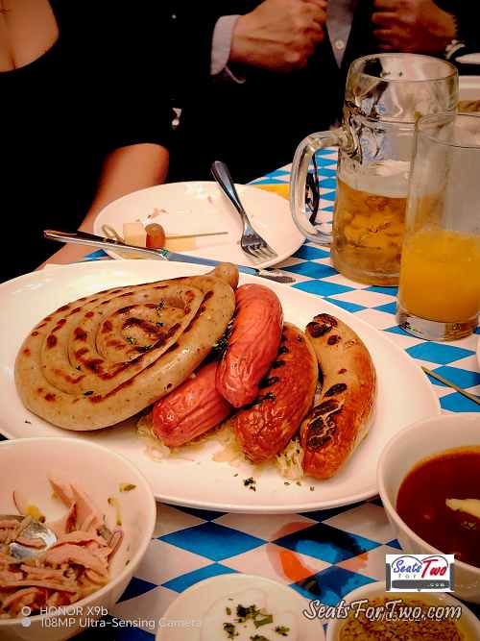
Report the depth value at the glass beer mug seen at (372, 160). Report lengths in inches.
The glass beer mug seen at (372, 160) sits about 33.4 inches away.
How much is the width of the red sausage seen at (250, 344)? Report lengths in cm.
Close to 3.4 centimetres.
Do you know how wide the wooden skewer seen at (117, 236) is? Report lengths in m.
The wooden skewer seen at (117, 236): about 0.004 metres.
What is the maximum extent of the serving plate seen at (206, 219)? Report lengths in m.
0.195 metres.
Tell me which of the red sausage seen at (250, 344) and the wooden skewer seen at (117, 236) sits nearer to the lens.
The red sausage, it seems.
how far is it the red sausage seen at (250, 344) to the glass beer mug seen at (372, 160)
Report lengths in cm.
It's about 24.0 centimetres.
